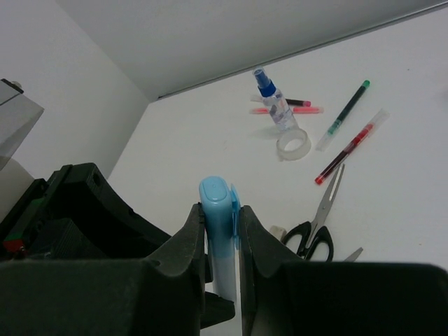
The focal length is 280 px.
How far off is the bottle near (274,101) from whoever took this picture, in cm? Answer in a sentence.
From where the picture was taken, the bottle near (274,101) is about 40.2 cm away.
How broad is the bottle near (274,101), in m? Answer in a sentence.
The bottle near (274,101) measures 0.029 m across.
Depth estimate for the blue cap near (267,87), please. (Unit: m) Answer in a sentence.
The blue cap near (267,87) lies at roughly 0.389 m from the camera.
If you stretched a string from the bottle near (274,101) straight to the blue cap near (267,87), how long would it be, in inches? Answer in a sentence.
Going straight from the bottle near (274,101) to the blue cap near (267,87) covers 1.0 in.
